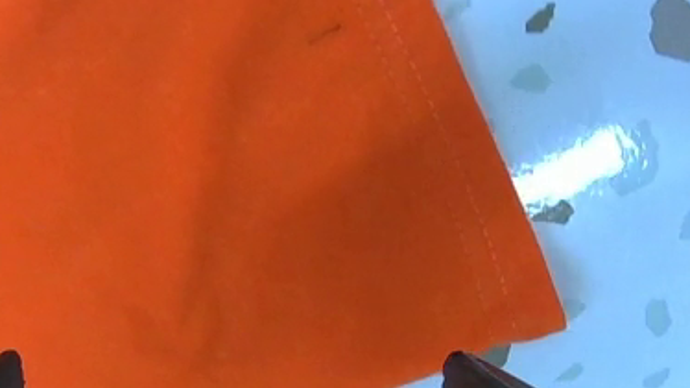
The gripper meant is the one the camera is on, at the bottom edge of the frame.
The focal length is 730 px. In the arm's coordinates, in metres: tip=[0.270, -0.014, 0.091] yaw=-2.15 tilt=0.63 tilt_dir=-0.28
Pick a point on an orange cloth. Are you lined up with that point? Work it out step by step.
Orange cloth: at (102, 102)
Where the gripper would land if lowered vertically: (289, 272)
Error right in the picture ~ -0.057 m
Error up in the picture ~ 0.051 m
Picture right, in the arm's axes = (cos(yaw), sin(yaw)) = (cos(-2.15), sin(-2.15)) = (-0.547, -0.837)
Picture up, in the arm's axes = (-sin(yaw), cos(yaw)) = (0.837, -0.547)
Move = error right * picture right + error up * picture up = -0.057 * (-0.547, -0.837) + 0.051 * (0.837, -0.547) = (0.074, 0.020) m
Target = tip + move = (0.270, -0.014) + (0.074, 0.020) = (0.344, 0.006) m
Distance to move = sqrt(0.074**2 + 0.020**2) = 0.077 m
Lined up (within 0.02 m)? 0.077 >= 0.02, so no
